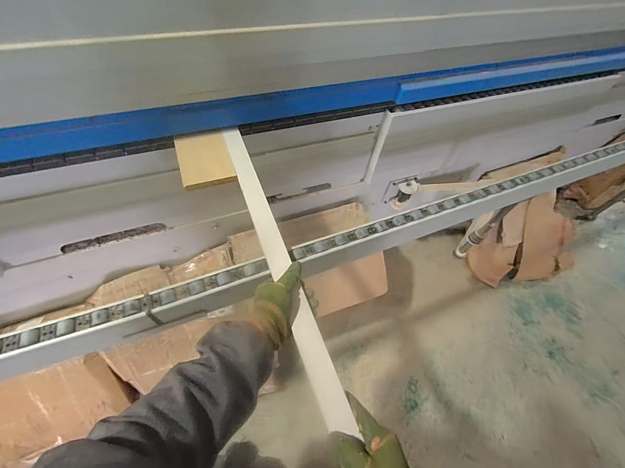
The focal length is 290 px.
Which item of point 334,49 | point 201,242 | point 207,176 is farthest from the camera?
point 201,242

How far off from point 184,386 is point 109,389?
3.172 feet

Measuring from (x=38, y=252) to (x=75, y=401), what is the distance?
542 mm

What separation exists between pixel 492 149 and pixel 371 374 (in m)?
1.237

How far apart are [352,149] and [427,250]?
91.7cm

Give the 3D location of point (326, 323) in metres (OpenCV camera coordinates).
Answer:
(0.072, 0.463, 1.506)

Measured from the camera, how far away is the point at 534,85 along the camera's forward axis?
1132 mm

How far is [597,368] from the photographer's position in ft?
4.998

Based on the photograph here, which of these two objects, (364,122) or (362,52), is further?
(364,122)

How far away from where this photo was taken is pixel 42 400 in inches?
38.42

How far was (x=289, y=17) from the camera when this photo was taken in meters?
0.871

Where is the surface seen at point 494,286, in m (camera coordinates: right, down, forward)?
(1.067, 0.311, 1.708)

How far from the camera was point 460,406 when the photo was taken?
1379 mm

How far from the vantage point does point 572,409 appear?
4.689 feet

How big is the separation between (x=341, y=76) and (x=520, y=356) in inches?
64.32

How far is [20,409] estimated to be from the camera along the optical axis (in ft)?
3.149

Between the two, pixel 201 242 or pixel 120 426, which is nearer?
pixel 120 426

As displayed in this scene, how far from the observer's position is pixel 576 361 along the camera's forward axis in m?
1.530

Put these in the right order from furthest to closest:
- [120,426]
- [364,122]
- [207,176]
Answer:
[364,122]
[207,176]
[120,426]

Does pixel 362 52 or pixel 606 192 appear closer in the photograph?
pixel 362 52

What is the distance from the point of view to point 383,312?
1542 millimetres

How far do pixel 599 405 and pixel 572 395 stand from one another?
0.415 feet

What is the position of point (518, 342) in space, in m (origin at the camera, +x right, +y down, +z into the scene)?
(1.074, 0.569, 1.515)
